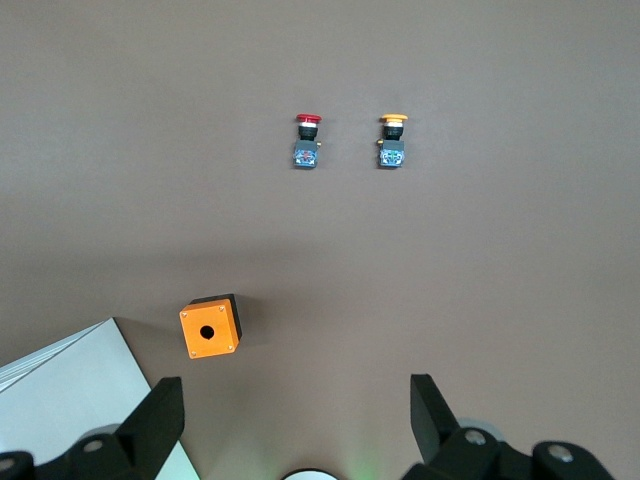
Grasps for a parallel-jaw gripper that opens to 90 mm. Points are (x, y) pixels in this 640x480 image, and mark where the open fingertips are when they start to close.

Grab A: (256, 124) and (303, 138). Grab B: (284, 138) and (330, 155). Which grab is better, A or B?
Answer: B

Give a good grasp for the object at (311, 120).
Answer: [[290, 140], [324, 143]]

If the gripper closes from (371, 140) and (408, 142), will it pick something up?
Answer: Yes

